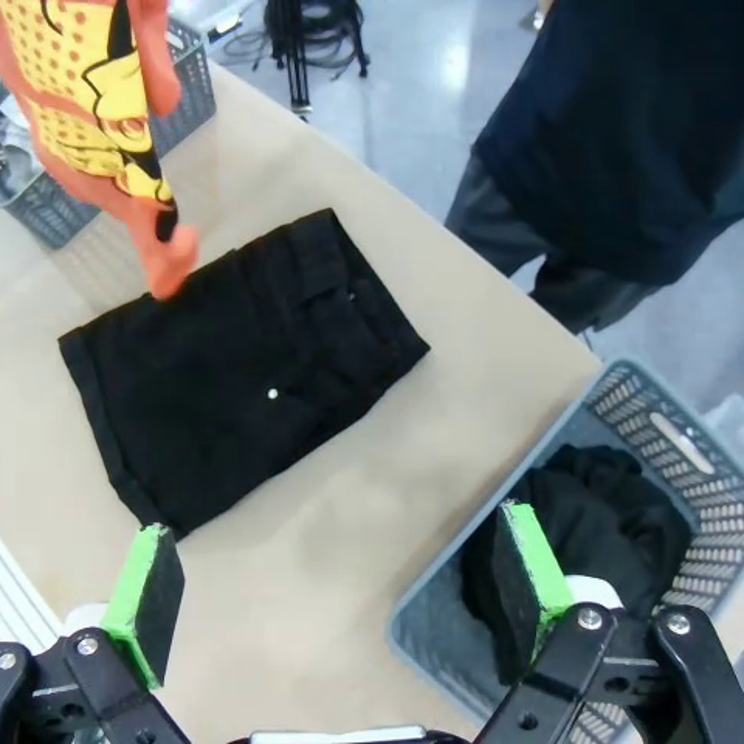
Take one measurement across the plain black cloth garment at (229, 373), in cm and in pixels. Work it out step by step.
Real size ≈ 32.8 cm
Edge pixels: (99, 450), (381, 284)
Apparent size = √((381 - 99)² + (450 - 284)²) = 327 px
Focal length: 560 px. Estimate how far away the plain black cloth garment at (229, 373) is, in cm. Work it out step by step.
Distance from the camera = focal length × real size / apparent size = 560 × 32.8 / 327 = 56.2 cm
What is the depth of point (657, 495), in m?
0.47
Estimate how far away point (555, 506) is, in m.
0.42
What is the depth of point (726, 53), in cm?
34.6
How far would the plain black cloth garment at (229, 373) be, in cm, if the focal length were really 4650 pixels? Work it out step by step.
Distance from the camera = focal length × real size / apparent size = 4650 × 32.8 / 327 = 466.4 cm
